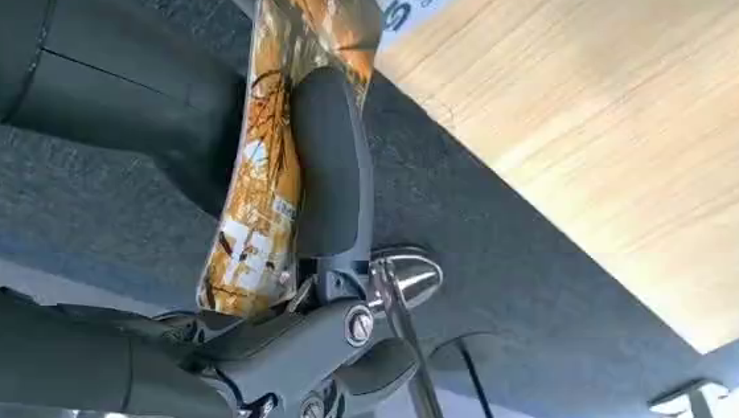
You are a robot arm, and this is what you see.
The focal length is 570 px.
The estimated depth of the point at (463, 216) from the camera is 1.58 meters.
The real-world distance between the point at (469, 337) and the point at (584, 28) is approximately 2.08 meters.
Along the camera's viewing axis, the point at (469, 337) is 2.20 meters out.
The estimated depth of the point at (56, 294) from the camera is 1.40 meters.
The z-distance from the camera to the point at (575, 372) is 2.74 meters.
